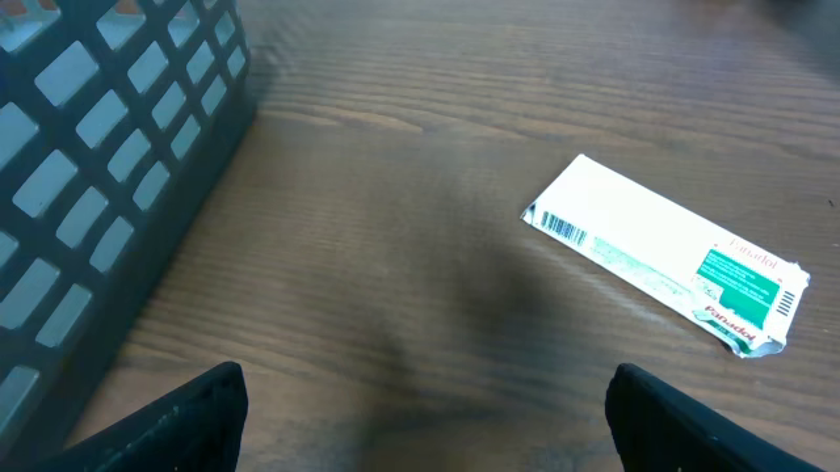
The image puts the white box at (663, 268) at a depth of 209mm.
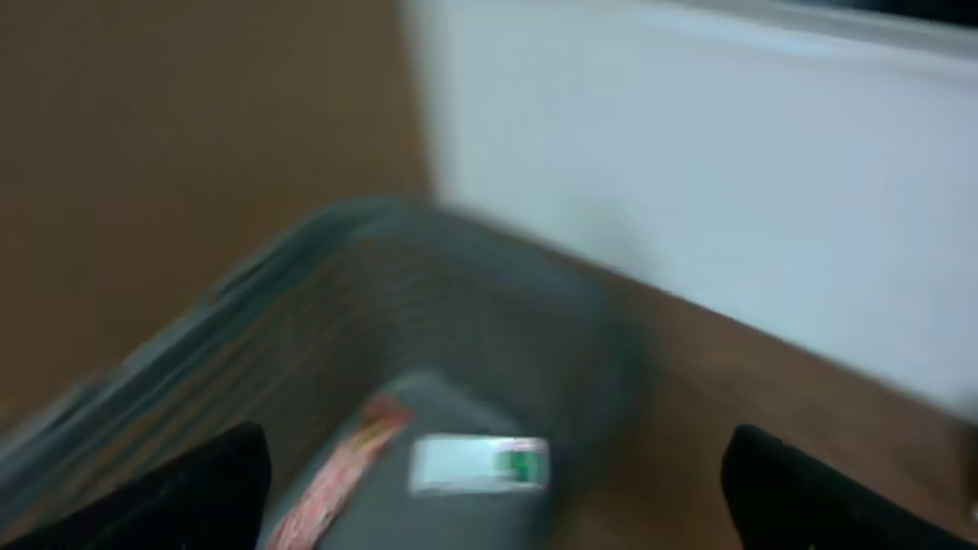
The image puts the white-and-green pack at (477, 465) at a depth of 511mm.
